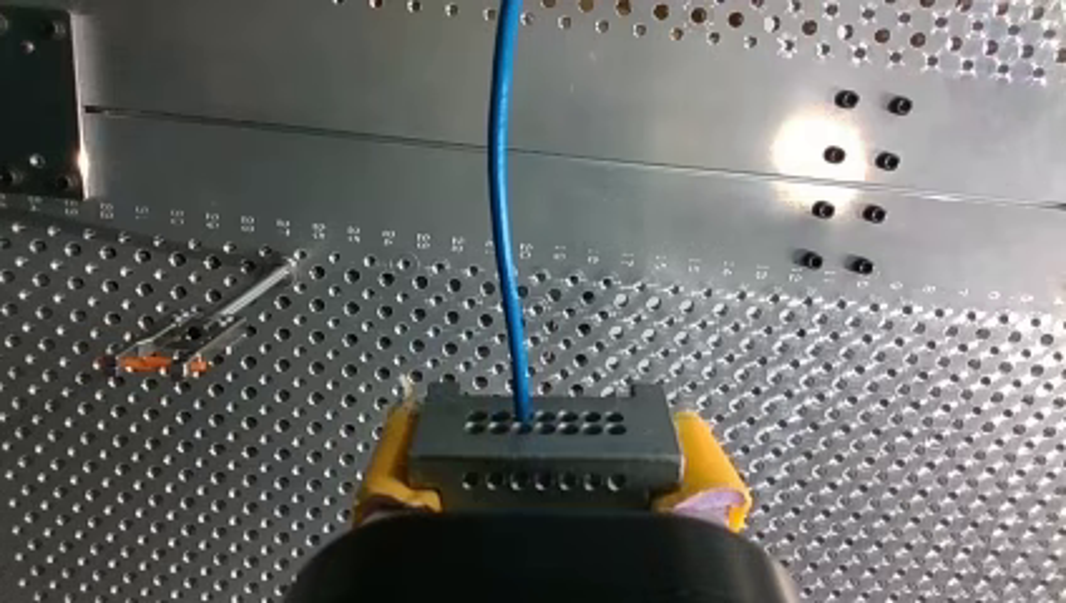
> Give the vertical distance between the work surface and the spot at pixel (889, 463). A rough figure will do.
0 centimeters
